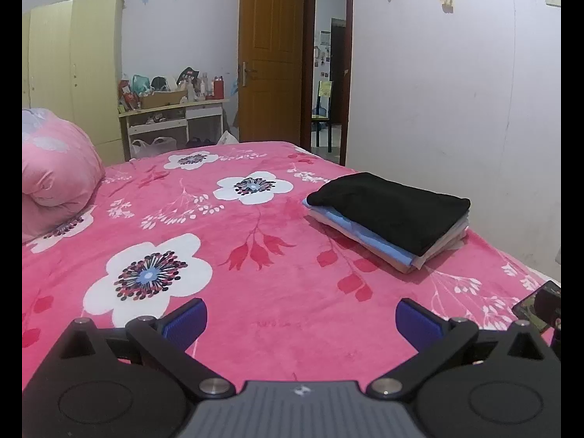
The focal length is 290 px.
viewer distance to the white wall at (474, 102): 43.5 in
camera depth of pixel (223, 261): 20.5 in
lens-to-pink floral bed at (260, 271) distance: 19.6 in
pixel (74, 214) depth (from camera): 26.0 in
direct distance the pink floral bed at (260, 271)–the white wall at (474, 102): 50.5 in
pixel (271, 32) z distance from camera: 82.5 in
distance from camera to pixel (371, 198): 21.4 in
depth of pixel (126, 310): 15.4 in
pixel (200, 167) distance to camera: 40.4 in
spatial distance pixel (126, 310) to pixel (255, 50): 88.8 in
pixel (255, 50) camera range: 81.3 in
